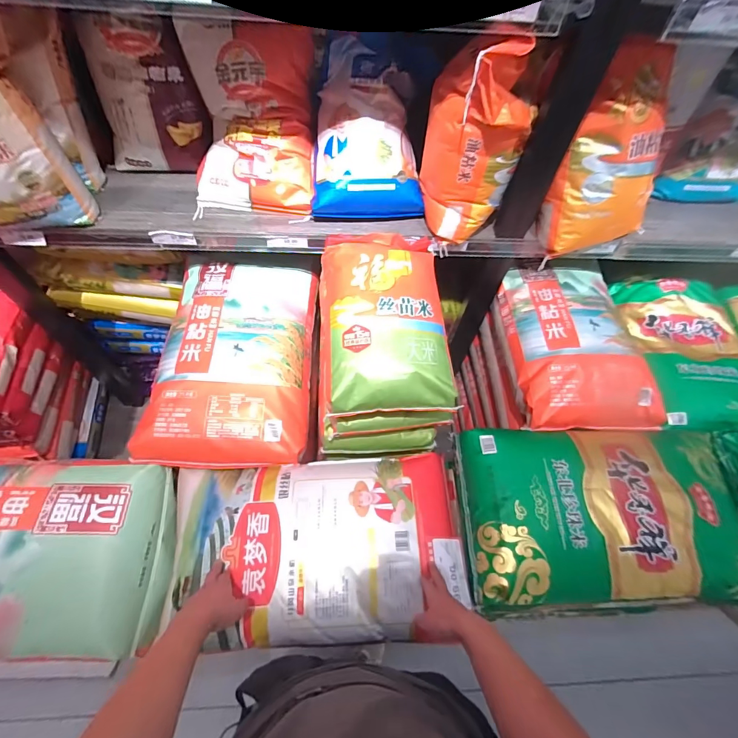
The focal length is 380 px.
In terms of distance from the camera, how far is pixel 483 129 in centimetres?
72.1

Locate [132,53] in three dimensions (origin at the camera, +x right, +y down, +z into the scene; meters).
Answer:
(-0.497, -0.664, 0.796)

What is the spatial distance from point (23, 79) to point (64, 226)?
0.277 metres

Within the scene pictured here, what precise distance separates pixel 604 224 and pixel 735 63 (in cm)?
45.4

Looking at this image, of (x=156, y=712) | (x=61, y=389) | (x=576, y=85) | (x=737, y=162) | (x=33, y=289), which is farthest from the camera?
(x=61, y=389)

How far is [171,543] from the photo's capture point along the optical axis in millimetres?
830

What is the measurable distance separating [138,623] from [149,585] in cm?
6.5

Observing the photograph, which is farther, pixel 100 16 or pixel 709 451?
pixel 709 451

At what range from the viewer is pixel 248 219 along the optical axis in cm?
93.1

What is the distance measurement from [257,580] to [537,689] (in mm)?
497

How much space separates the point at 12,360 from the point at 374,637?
4.009 ft

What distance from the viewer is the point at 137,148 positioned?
2.976 ft

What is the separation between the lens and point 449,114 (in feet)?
2.449

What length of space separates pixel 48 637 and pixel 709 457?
1427 millimetres

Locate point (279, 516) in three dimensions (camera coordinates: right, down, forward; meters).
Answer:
(-0.183, 0.302, 0.774)

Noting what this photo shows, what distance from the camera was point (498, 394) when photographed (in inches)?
44.07

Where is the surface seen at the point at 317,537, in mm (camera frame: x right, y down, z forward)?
(-104, 340, 762)

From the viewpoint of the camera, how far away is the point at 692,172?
1.002 meters

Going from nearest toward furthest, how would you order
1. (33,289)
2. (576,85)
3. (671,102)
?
(576,85) → (671,102) → (33,289)

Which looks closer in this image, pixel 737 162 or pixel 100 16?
pixel 100 16

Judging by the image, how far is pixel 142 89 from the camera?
83.5 cm

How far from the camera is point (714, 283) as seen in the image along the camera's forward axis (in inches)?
45.08

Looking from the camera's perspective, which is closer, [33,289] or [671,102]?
[671,102]
